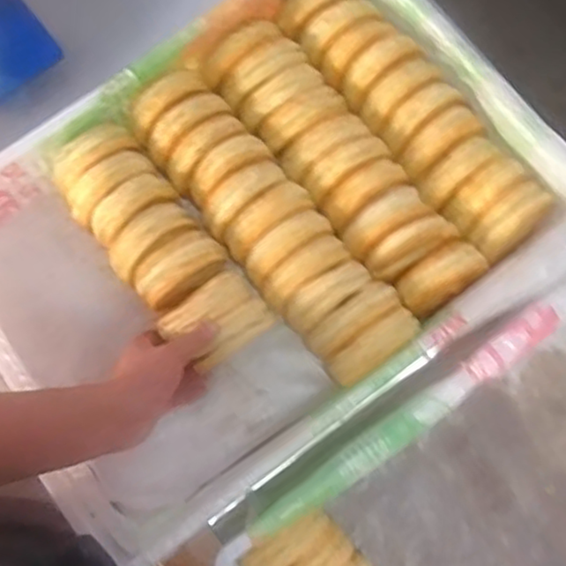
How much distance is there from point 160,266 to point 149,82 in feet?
0.668

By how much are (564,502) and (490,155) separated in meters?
0.368

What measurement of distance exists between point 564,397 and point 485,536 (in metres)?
0.172

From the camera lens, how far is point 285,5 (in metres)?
0.735

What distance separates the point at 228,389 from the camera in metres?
0.720

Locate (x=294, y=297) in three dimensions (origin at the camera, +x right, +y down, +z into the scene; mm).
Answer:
(9, 14, 660)

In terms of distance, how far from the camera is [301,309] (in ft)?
2.163

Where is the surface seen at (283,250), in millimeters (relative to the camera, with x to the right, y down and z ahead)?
(-1, -32, 662)

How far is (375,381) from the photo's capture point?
2.036 feet

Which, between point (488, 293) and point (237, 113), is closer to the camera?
point (488, 293)

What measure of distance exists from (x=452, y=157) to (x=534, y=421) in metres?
0.299

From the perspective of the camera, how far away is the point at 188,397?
0.683 metres

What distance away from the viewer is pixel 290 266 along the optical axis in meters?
0.662

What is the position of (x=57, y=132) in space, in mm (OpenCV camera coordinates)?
(-234, -156, 660)

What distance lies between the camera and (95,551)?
19.87 inches

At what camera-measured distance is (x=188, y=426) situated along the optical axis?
2.339 ft

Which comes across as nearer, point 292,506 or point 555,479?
point 292,506

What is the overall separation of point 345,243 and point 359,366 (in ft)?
0.423

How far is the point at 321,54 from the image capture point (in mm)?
735

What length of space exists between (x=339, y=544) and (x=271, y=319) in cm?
22.1

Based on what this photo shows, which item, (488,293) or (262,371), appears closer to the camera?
(488,293)
